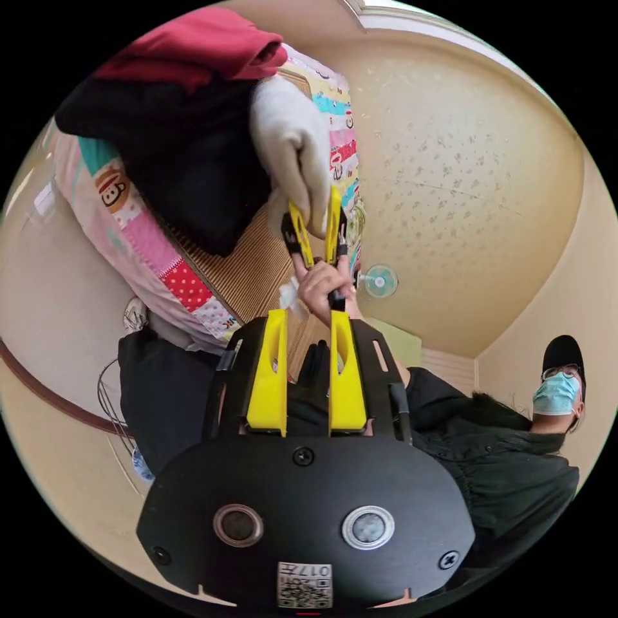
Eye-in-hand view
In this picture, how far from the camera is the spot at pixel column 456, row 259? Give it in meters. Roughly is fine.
about 1.42 meters
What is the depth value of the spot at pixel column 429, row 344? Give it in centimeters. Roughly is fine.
about 265 centimeters
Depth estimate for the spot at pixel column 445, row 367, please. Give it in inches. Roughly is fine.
about 98 inches
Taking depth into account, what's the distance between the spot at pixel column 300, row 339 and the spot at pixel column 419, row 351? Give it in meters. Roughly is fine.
about 2.34 meters
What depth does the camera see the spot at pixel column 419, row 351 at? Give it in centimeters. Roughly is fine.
about 244 centimeters
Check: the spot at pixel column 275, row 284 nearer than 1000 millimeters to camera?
yes
